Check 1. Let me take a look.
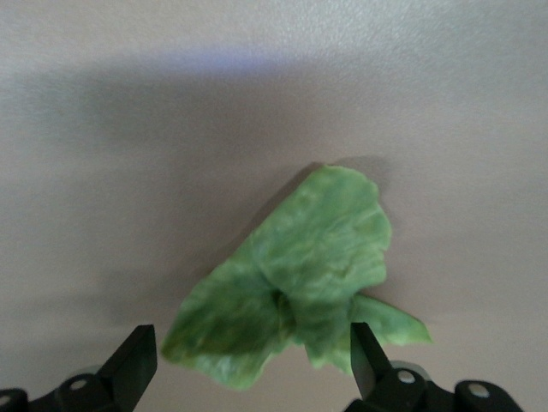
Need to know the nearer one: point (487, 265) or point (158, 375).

Point (487, 265)

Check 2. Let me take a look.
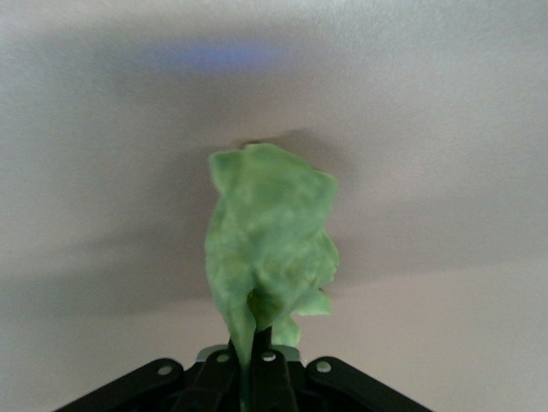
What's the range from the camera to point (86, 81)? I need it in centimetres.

Approximately 14.1 cm

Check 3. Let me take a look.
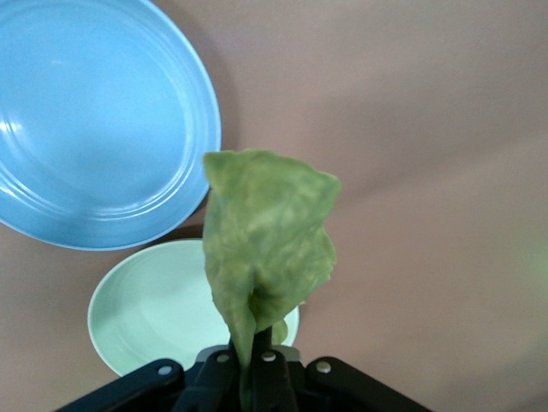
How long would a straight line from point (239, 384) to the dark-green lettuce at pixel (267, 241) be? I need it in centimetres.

Approximately 4.9 cm

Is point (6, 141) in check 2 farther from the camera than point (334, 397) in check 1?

No

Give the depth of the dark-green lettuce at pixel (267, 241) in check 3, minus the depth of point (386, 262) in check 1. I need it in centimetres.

-4.1 cm

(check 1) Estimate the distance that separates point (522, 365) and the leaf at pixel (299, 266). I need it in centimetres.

Approximately 14.8 cm

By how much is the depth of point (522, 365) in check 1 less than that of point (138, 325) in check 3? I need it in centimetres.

14.6 cm

